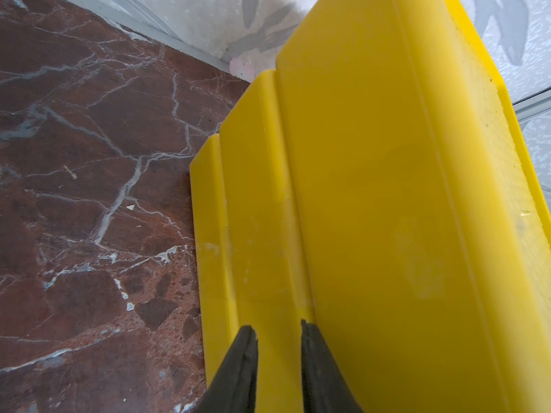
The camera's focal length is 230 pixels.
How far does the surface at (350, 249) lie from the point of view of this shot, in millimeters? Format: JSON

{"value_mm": 90}

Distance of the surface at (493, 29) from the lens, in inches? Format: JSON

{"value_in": 13.5}

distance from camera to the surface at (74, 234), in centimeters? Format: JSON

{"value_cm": 18.2}

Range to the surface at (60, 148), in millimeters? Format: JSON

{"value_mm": 189}

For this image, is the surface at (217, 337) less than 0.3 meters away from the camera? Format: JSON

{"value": true}

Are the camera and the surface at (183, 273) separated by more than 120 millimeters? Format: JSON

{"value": true}

